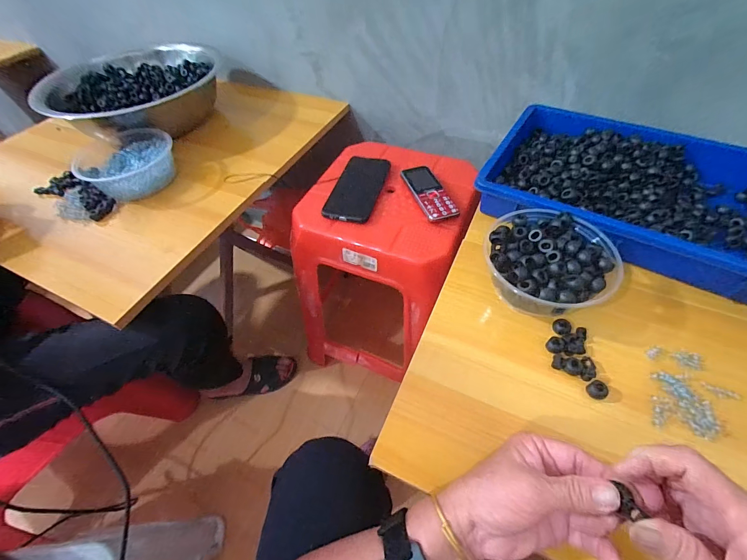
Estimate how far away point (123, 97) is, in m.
0.602
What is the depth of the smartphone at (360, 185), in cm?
56.5
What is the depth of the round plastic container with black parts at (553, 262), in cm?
37.2
